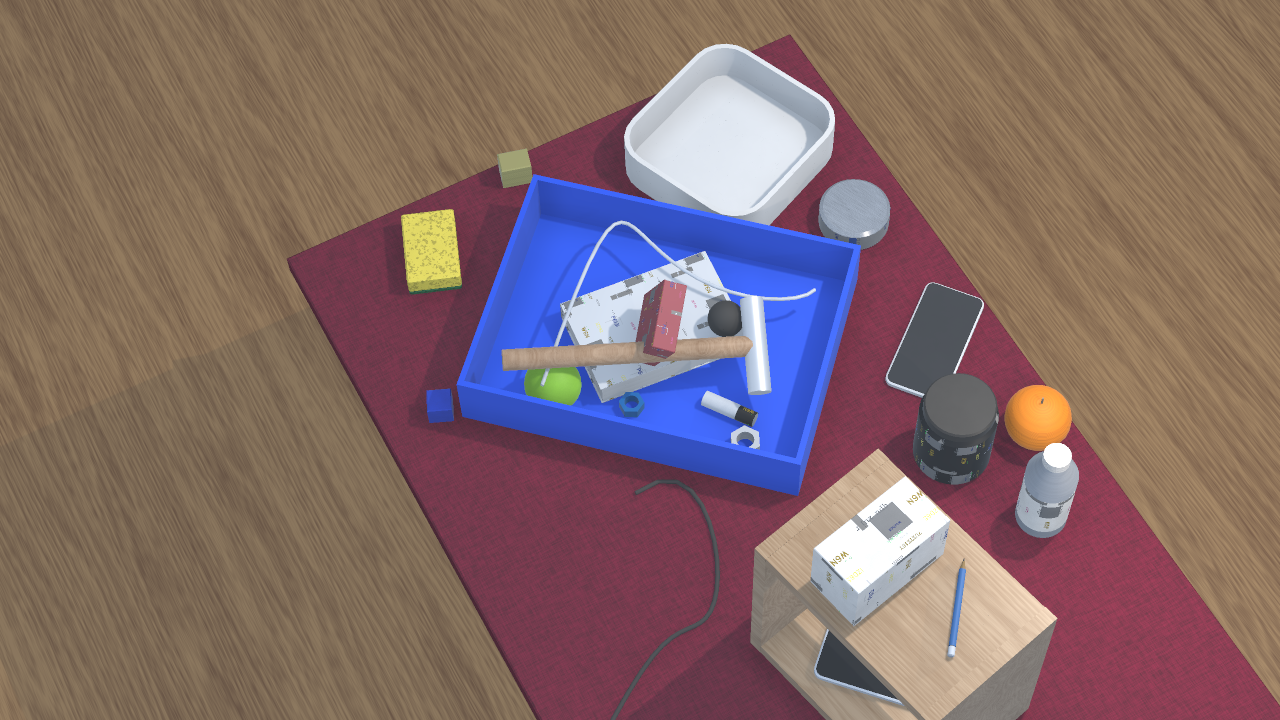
So which is further, the point at x=374, y=213 or the can located at x=854, y=213?
A) the can located at x=854, y=213
B) the point at x=374, y=213
Answer: B) the point at x=374, y=213
how far away is the can located at x=854, y=213 from the box located at x=661, y=319
A) 1.7ft
B) 1.0ft
Answer: B) 1.0ft
Does the point at x=765, y=331 appear deeper in the image than the point at x=52, y=343?
A) Yes
B) No
Answer: B) No
Let me check the distance from the point at x=52, y=343 to the point at x=1098, y=545.
A) 16.8ft
B) 5.6ft
C) 11.6ft
D) 8.0ft
Answer: B) 5.6ft
